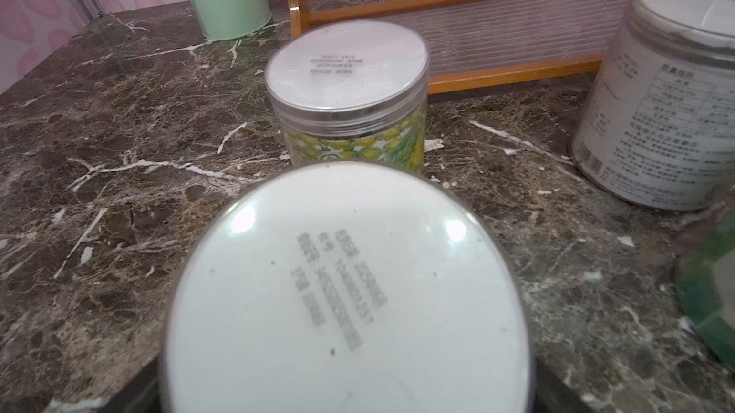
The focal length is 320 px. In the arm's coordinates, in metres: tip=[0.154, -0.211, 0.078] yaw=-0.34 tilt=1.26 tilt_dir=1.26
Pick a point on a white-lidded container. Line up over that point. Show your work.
White-lidded container: pixel (341, 267)
Where the gripper would land: (345, 343)
Gap right in the picture ≈ 0.003 m
Gap up in the picture ≈ 0.002 m
Picture right, in the arm's axes = (cos(yaw), sin(yaw)) = (cos(-0.34), sin(-0.34)) = (0.943, -0.333)
Picture up, in the arm's axes = (-sin(yaw), cos(yaw)) = (0.333, 0.943)
Move = gap right × picture right + gap up × picture up = 0.003 × (0.943, -0.333) + 0.002 × (0.333, 0.943) = (0.003, 0.001) m
Target = tip + move = (0.154, -0.211) + (0.003, 0.001) = (0.157, -0.210) m
Distance to move = √(0.003² + 0.001²) = 0.003 m
Already lined up (within 0.02 m)? 0.003 < 0.02, so yes
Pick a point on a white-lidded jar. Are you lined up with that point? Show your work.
White-lidded jar: pixel (347, 79)
Where the gripper would land: (345, 343)
Gap right in the picture ≈ 0.005 m
Gap up in the picture ≈ 0.097 m
Picture right, in the arm's axes = (cos(yaw), sin(yaw)) = (cos(-0.34), sin(-0.34)) = (0.943, -0.333)
Picture up, in the arm's axes = (-sin(yaw), cos(yaw)) = (0.333, 0.943)
Move = gap right × picture right + gap up × picture up = 0.005 × (0.943, -0.333) + 0.097 × (0.333, 0.943) = (0.037, 0.090) m
Target = tip + move = (0.154, -0.211) + (0.037, 0.090) = (0.191, -0.121) m
Distance to move = √(0.037² + 0.090²) = 0.097 m
Lined up (within 0.02 m)? 0.097 ≥ 0.02, so no
